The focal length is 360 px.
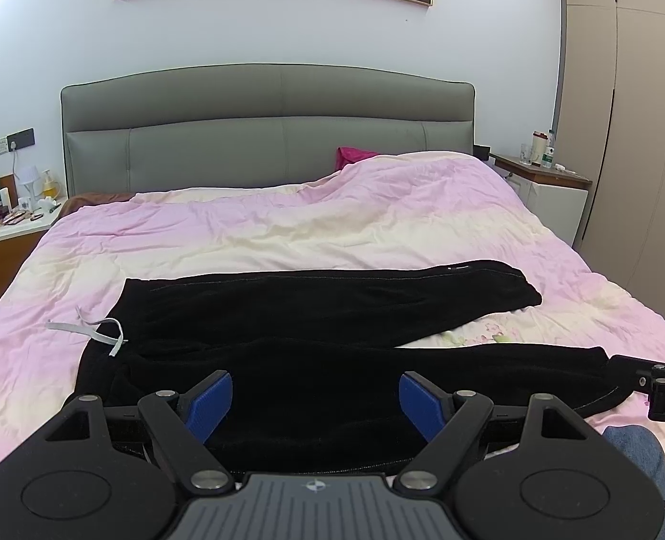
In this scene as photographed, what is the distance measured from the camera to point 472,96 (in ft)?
5.060

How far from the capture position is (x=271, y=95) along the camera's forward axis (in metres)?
1.285

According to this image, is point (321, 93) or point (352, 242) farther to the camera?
point (321, 93)

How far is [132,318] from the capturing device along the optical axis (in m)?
0.542

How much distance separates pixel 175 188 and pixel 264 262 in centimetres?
68.5

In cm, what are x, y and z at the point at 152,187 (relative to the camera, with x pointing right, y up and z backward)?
(-68.1, 32.6, -120.0)

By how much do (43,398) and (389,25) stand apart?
5.951ft

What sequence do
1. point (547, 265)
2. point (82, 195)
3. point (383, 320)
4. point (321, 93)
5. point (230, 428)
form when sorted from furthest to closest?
point (321, 93)
point (82, 195)
point (547, 265)
point (383, 320)
point (230, 428)

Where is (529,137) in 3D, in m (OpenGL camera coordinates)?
(1.209, 0.824, -1.815)

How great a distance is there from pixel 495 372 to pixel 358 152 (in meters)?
1.057

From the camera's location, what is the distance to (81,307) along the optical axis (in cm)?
56.8

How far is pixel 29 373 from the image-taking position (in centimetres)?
38.9

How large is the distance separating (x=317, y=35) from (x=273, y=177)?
703 mm

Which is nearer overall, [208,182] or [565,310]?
[565,310]

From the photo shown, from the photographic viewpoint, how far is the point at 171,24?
43.48 inches

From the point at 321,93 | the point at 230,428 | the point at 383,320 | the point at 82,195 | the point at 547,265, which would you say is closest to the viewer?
the point at 230,428

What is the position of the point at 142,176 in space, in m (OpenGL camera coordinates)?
(-0.723, 0.370, -1.186)

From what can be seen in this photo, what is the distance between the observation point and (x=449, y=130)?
1.533m

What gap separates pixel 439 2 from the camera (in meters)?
1.341

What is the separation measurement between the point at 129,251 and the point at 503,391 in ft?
2.870

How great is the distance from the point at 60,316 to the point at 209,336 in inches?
12.75

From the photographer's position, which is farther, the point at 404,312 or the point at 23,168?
the point at 23,168

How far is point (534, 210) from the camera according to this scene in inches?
61.57
